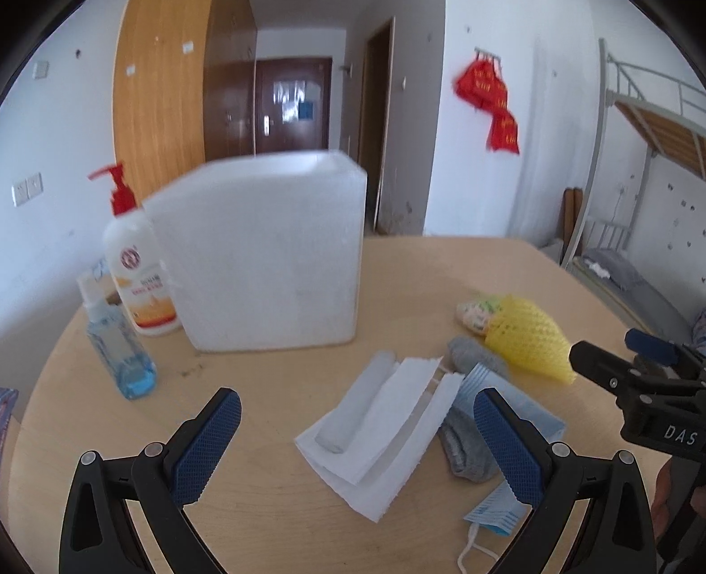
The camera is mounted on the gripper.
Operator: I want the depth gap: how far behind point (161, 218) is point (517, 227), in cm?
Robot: 164.1 cm
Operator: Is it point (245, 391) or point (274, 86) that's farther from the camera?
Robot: point (274, 86)
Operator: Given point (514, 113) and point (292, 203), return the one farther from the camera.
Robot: point (514, 113)
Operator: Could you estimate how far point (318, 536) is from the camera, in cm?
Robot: 11.7 cm
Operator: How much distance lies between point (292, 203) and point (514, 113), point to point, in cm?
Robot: 188.8 cm
